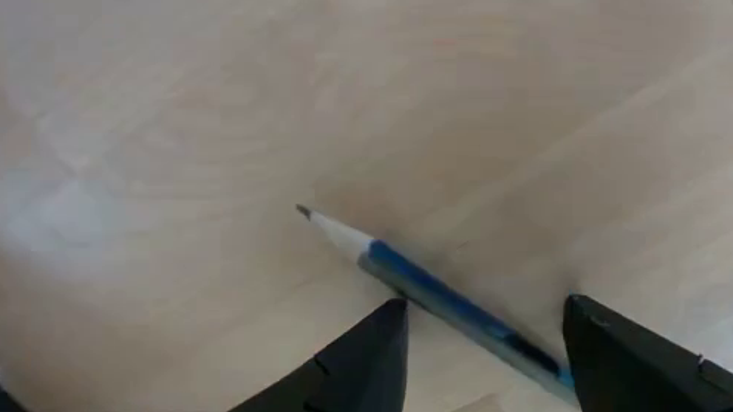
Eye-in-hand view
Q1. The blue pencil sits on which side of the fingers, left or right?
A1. Left

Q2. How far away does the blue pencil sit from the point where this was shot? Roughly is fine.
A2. 0.10 metres

